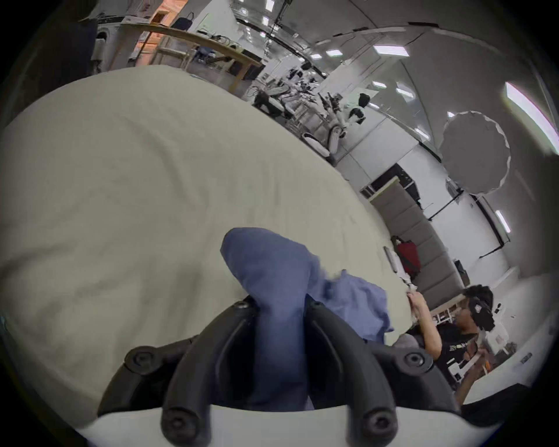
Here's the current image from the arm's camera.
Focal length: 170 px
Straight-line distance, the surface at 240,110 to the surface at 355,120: 219.3cm.
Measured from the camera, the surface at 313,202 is 47.3cm away.
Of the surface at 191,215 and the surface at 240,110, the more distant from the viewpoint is the surface at 240,110.
